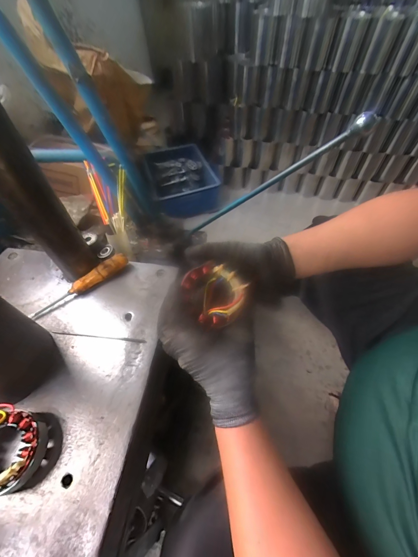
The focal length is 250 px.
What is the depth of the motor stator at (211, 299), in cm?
35.1
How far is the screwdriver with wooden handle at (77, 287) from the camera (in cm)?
46.3
